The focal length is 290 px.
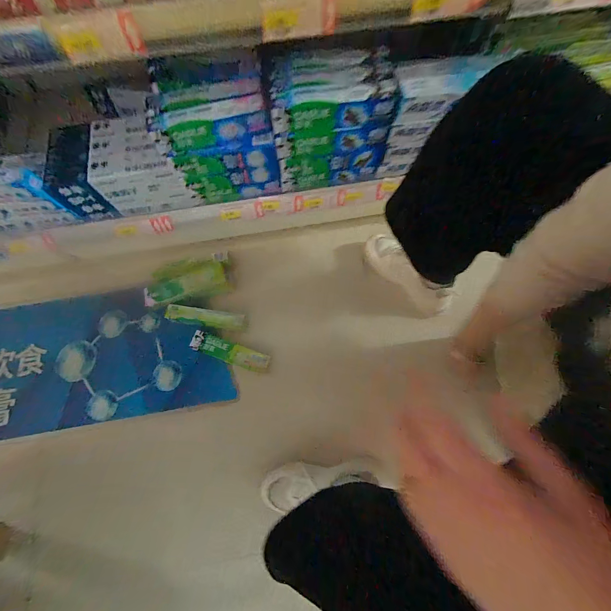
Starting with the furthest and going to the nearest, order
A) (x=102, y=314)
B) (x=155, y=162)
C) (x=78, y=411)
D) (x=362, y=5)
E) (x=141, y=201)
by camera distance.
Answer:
(x=102, y=314) → (x=78, y=411) → (x=141, y=201) → (x=155, y=162) → (x=362, y=5)

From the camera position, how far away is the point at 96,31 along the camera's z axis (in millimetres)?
348

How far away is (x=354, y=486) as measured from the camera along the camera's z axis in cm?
47.0

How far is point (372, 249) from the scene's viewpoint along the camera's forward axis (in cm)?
74.4

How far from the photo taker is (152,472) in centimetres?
89.2

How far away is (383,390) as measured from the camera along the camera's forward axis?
673 mm

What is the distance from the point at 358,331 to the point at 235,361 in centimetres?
30.7

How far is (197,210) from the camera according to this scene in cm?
61.5

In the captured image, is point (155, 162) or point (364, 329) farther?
point (364, 329)

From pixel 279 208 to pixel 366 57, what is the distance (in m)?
0.29

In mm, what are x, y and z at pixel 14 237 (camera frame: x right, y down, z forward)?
(-588, -138, 588)

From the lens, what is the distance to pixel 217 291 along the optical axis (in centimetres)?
69.9

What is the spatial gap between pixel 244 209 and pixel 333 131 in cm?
23.9

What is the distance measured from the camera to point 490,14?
15.63 inches

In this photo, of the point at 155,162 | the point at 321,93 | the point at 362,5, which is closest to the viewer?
the point at 362,5

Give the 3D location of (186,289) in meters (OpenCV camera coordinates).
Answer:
(-0.277, -0.038, 0.679)

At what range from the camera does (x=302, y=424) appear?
0.66 metres

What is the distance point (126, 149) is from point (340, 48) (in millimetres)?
404

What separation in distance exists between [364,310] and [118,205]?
584 mm

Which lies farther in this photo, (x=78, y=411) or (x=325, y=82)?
(x=78, y=411)

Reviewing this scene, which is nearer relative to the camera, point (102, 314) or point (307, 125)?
point (307, 125)

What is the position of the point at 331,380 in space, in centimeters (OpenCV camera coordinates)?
(6.1, 18.1, 69.9)

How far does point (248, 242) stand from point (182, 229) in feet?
0.52
